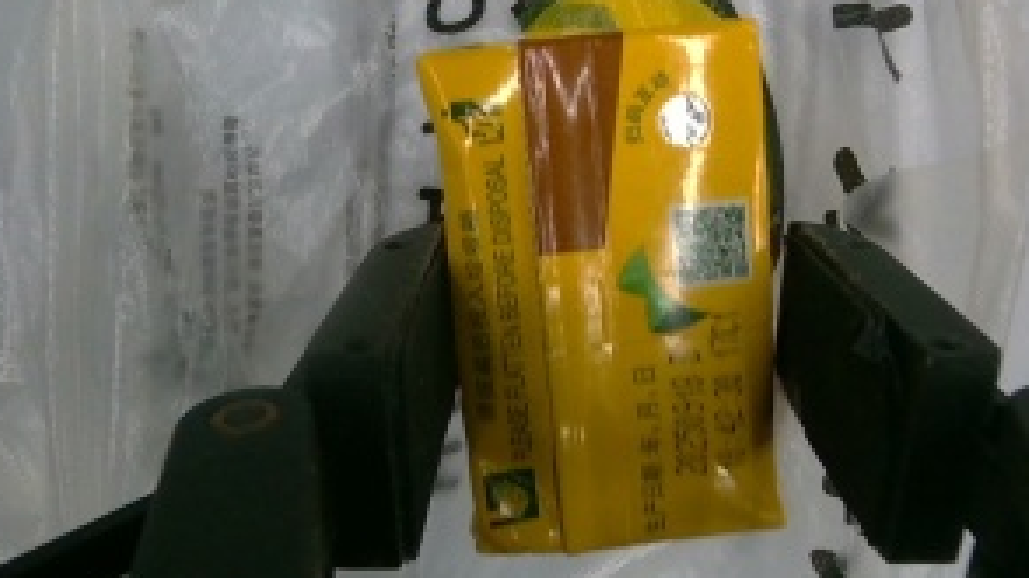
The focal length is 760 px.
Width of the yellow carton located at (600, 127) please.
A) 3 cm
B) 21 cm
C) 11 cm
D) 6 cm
A)
